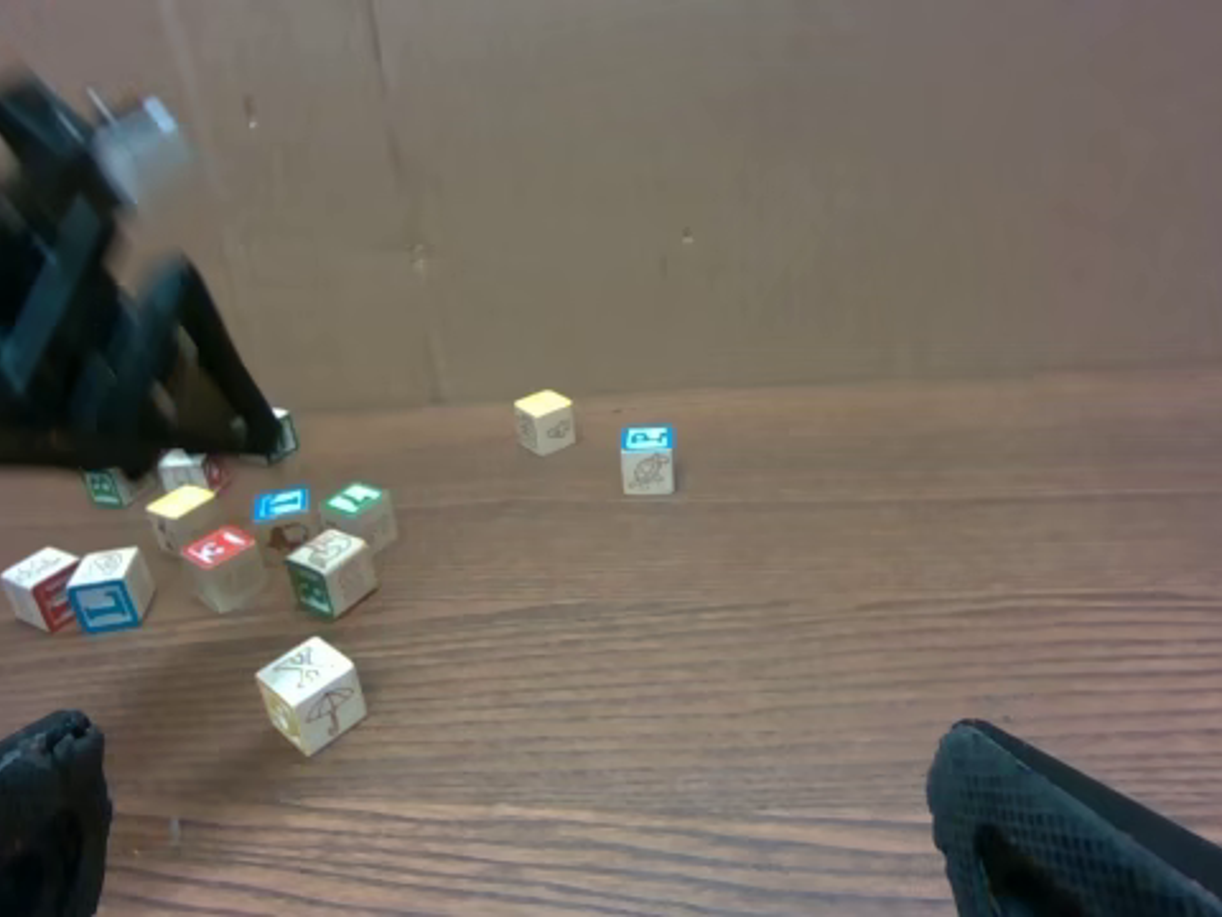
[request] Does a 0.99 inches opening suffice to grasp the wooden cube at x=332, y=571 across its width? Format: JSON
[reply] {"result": false}
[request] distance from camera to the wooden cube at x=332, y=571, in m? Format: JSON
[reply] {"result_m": 0.406}
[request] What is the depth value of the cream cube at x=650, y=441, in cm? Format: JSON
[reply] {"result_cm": 48.0}
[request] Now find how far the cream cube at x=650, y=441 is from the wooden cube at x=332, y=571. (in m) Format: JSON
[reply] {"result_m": 0.193}
